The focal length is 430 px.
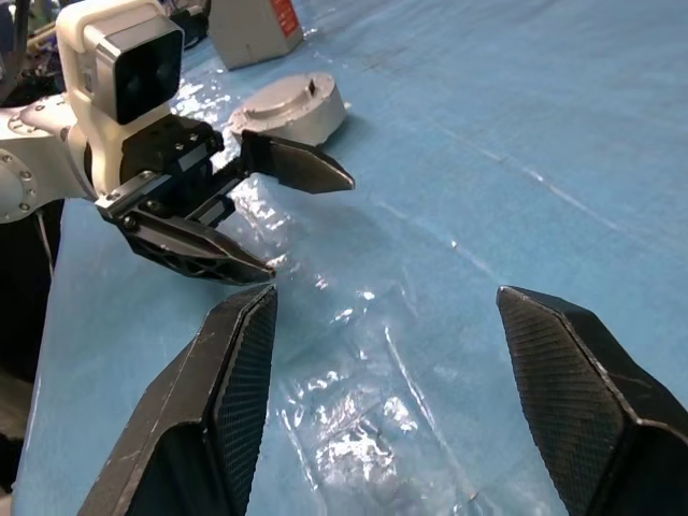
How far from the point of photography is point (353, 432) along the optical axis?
161 millimetres

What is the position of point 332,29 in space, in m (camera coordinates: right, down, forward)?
(-0.009, -0.322, 0.587)

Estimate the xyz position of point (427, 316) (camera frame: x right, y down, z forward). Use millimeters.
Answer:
(39, 26, 187)

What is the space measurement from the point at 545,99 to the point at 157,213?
25.4 cm

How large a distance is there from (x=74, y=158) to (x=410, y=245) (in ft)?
0.642

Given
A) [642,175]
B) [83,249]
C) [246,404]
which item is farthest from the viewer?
[83,249]

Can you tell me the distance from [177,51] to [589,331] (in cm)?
20.7

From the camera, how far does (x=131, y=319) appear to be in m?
0.264

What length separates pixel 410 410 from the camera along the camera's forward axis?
159 mm

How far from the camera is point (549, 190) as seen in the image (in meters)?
0.219

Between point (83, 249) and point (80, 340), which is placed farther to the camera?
point (83, 249)

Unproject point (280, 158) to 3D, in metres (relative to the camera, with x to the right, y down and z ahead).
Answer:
(-0.033, -0.056, 0.235)

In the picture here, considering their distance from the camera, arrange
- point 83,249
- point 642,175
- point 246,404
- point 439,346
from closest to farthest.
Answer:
point 246,404 < point 439,346 < point 642,175 < point 83,249

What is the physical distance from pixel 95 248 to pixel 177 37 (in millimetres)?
235

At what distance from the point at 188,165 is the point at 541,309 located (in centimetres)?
18.9

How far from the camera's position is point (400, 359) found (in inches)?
6.92

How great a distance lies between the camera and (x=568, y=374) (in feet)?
0.239

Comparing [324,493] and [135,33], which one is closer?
[324,493]

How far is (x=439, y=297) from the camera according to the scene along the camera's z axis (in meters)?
0.193

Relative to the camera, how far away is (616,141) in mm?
228

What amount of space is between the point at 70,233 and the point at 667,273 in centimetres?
45.7

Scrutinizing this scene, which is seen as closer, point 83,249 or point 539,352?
point 539,352

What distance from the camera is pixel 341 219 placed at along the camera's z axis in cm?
26.2
